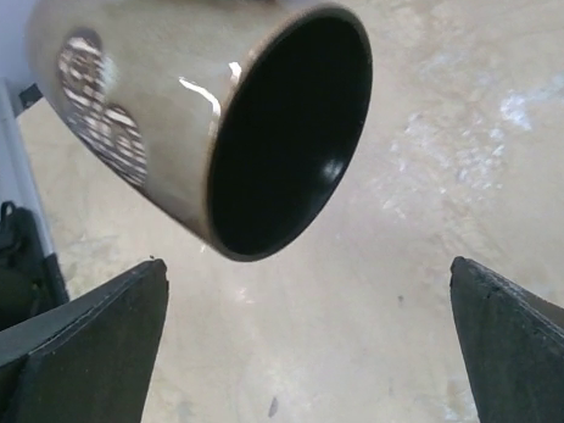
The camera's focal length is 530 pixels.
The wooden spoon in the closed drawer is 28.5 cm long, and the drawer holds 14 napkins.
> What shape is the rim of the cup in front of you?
Round
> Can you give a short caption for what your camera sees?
A glossy cup tilted above a pale, blotchy surface, with two dark gripper fingers below.
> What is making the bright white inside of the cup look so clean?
The inside is black, not white.
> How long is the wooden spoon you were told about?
The wooden spoon is 28.5 cm long.
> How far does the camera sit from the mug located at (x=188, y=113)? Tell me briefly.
Approximately 0.107 metres.
